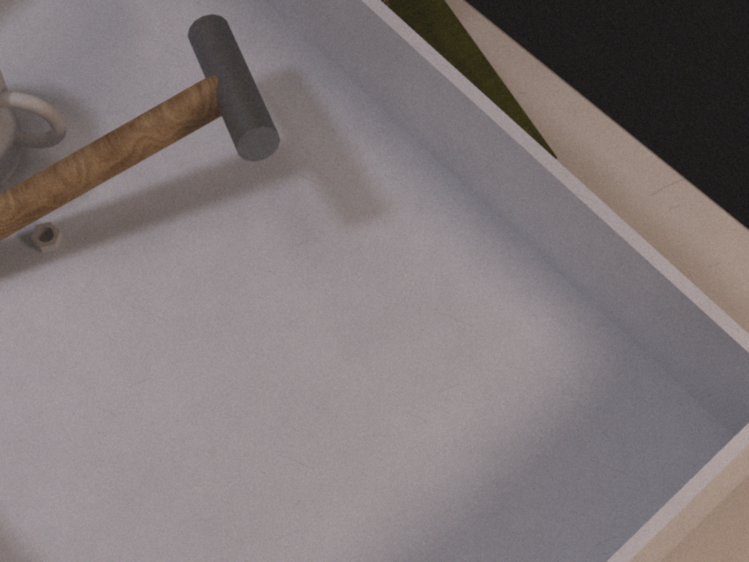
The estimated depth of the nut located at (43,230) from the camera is 1.3 m.
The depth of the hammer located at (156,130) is 1.3 m.
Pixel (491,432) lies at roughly 1.3 m from the camera.
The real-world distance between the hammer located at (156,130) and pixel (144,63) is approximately 0.1 m.
